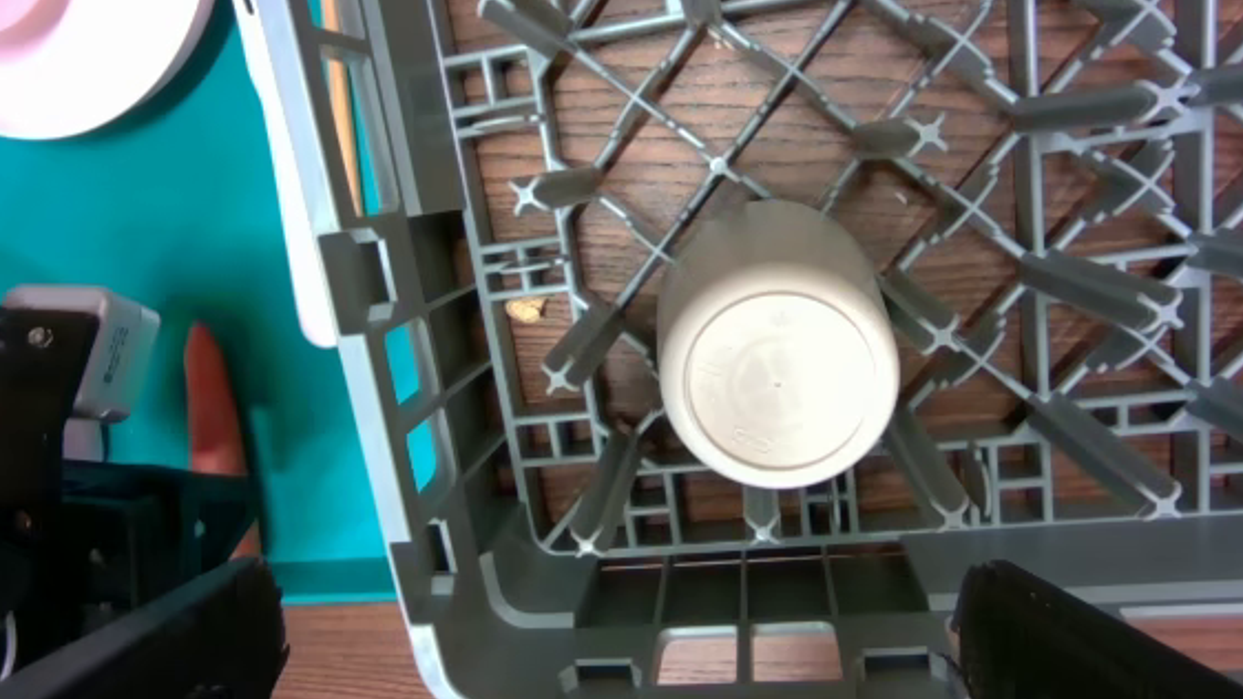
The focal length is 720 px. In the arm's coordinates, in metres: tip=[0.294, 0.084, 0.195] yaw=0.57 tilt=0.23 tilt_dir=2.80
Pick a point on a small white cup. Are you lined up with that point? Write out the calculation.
Small white cup: pixel (777, 377)
Where the gripper would land: (669, 393)
Error right in the picture ≈ 0.025 m
Error up in the picture ≈ 0.006 m
Picture right, in the arm's axes = (cos(yaw), sin(yaw)) = (cos(0.57), sin(0.57)) = (0.842, 0.540)
Picture up, in the arm's axes = (-sin(yaw), cos(yaw)) = (-0.540, 0.842)
Move = error right × picture right + error up × picture up = 0.025 × (0.842, 0.540) + 0.006 × (-0.540, 0.842) = (0.018, 0.019) m
Goal = tip + move = (0.294, 0.084) + (0.018, 0.019) = (0.312, 0.103) m
Length of the move = √(0.018² + 0.019²) = 0.026 m
Lined up (within 0.02 m)? 0.026 ≥ 0.02, so no
